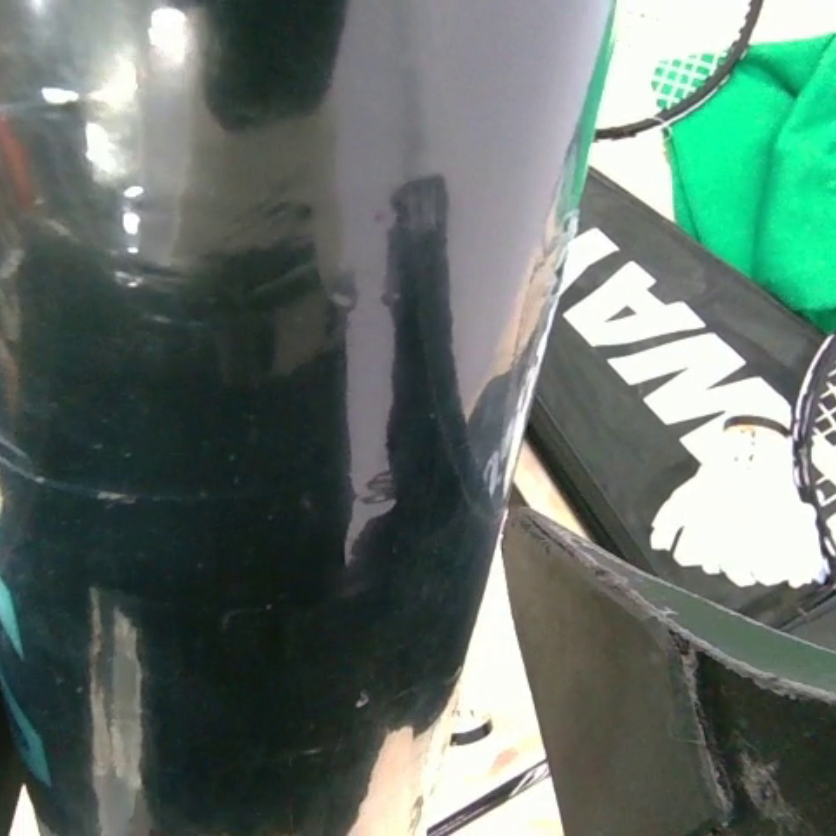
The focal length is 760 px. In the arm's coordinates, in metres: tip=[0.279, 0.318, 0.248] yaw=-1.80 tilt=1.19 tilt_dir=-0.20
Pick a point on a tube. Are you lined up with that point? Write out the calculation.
Tube: pixel (241, 190)
Spot straight below the gripper: (290, 527)
Offset right in the image ≈ 0.007 m (measured in the arm's xy plane; from this camera angle, the point appears left of the landing spot)
Offset up in the image ≈ 0.002 m
Image right, in the arm's axes = (cos(yaw), sin(yaw)) = (cos(-1.80), sin(-1.80)) = (-0.227, -0.974)
Image up, in the arm's axes = (-sin(yaw), cos(yaw)) = (0.974, -0.227)
Move = offset right × image right + offset up × image up = 0.007 × (-0.227, -0.974) + 0.002 × (0.974, -0.227) = (0.000, -0.007) m
Target = tip + move = (0.279, 0.318) + (0.000, -0.007) = (0.279, 0.311) m
Length of the move = √(0.000² + (-0.007)²) = 0.007 m
Lined up (within 0.02 m)? 0.007 < 0.02, so yes
